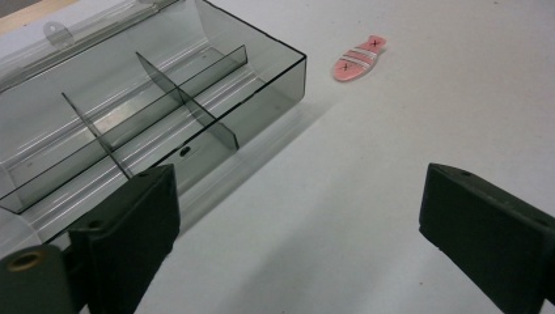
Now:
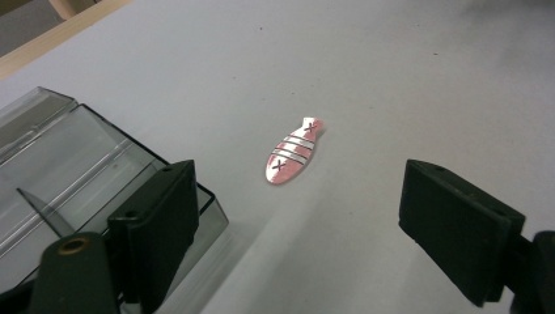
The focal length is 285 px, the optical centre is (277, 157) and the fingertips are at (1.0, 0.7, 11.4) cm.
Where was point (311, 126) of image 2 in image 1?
[376, 42]
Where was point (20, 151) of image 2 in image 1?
[146, 18]
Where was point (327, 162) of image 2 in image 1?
[387, 72]
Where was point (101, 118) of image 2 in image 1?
[209, 4]
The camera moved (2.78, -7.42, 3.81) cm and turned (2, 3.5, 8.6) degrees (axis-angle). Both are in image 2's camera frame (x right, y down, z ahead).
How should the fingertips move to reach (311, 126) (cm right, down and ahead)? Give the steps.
Same point in image 1: (376, 42)
Lens distortion: small
With the camera's turn undone = (376, 42) rotated by (-2, -3.5, -8.6) degrees = (339, 43)
Shift in y = 43 - 126 = -83 px
Pixels from centre = 43 - 157 = -114 px
Depth = (focal length * move down - pixels from centre * move ahead) / shift = (285 * (-7.42) - (-114) * 3.81) / (-83) = (-2114.7 - (-434.34)) / (-83) = -1680.36 / (-83) = 20.2 cm
Right of the camera = (x - centre x) * depth / focal length = (311 - 277) * 20.2 / 285 = 2.4 cm
Down from the camera = (y - centre y) * depth / focal length = (126 - 157) * 20.2 / 285 = -2.2 cm
From the fingertips = (right, down, depth) - fingertips = (2.4, -2.2, 20.2) - (1.0, 0.7, 11.4) = (1.4, -2.9, 8.8) cm
Between the fingers? no
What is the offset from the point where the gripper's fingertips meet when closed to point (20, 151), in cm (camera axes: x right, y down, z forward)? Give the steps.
Same point in image 1: (146, 18)
Lens distortion: small
With the camera's turn undone = (146, 18) rotated by (-2, -3.5, -8.6) degrees = (107, 48)
Shift in y = 48 - 151 = -103 px
Pixels from centre = 48 - 157 = -109 px
Depth = (focal length * move down - pixels from centre * move ahead) / shift = (285 * (-7.42) - (-109) * 3.81) / (-103) = (-2114.7 - (-415.29)) / (-103) = -1699.41 / (-103) = 16.5 cm
Right of the camera ≈ -15.1 cm
Down from the camera ≈ -0.4 cm
From the fingertips = (right, down, depth) - fingertips = (-15.1, -0.4, 16.5) - (1.0, 0.7, 11.4) = (-16.1, -1.1, 5.1) cm
Between the fingers? no
